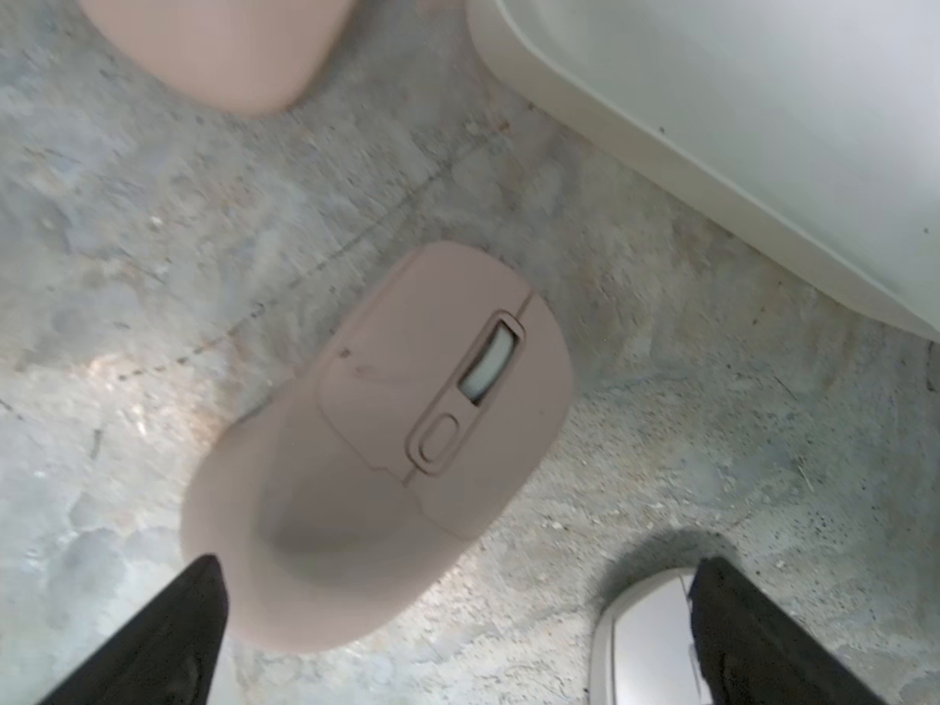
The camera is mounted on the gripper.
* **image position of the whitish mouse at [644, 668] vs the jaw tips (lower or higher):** lower
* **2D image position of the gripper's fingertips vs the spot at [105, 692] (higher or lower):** higher
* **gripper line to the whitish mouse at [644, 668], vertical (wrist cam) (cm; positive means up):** -7
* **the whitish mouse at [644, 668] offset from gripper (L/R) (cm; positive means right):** 5
